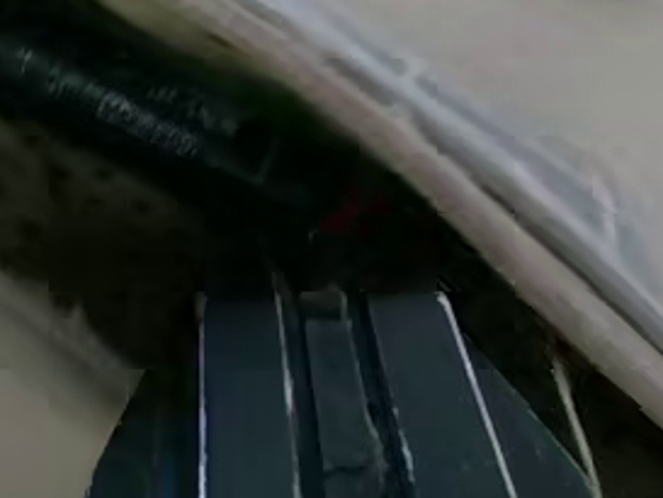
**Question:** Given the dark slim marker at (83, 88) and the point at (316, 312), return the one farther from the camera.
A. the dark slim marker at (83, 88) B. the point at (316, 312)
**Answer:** A

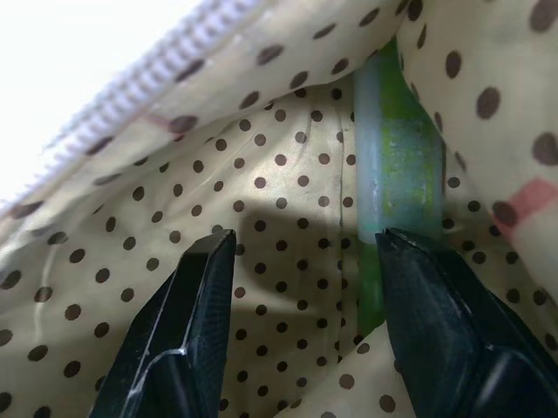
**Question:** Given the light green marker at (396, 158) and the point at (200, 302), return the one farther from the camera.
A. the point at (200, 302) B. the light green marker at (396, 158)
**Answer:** B

